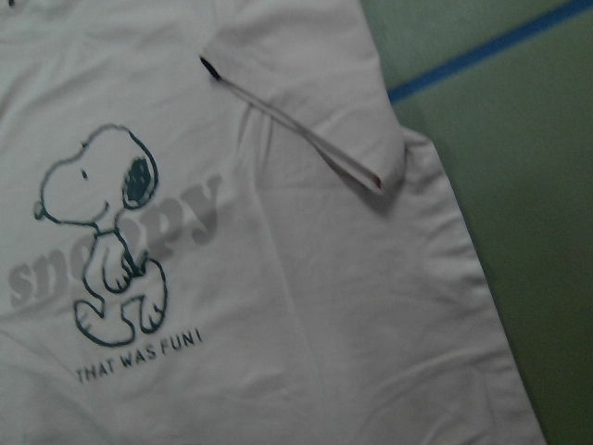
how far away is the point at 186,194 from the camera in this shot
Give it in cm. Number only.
31.1
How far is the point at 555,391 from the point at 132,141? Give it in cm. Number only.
32.4
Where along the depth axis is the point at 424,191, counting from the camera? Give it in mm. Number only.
263
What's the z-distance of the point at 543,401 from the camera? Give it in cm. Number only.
23.4
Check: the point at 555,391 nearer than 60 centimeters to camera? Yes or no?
yes
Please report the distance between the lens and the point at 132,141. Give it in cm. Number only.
33.0
